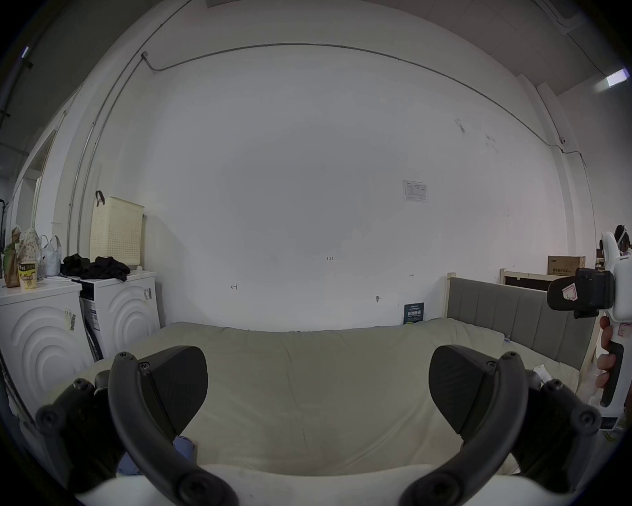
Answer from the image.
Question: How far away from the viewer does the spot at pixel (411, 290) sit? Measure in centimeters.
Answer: 134.0 cm

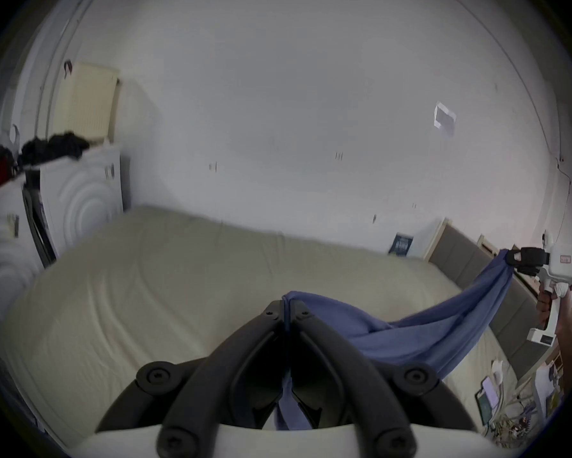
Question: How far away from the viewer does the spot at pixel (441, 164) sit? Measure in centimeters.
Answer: 87.4 cm

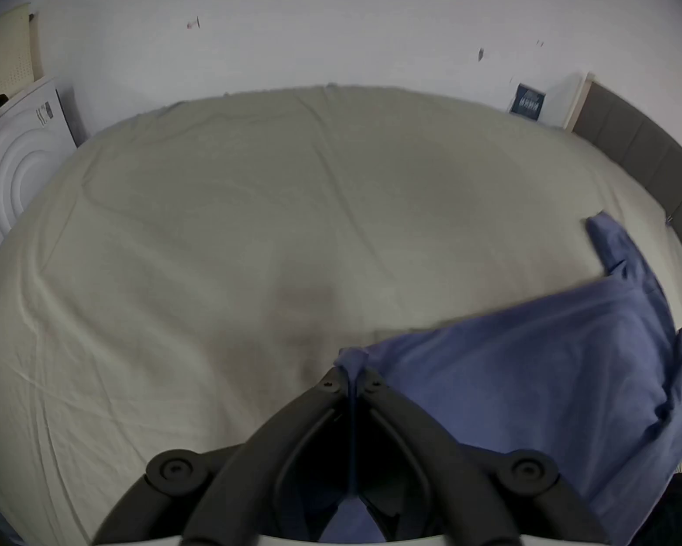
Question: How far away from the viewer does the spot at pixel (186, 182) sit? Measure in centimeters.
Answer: 27.7 cm

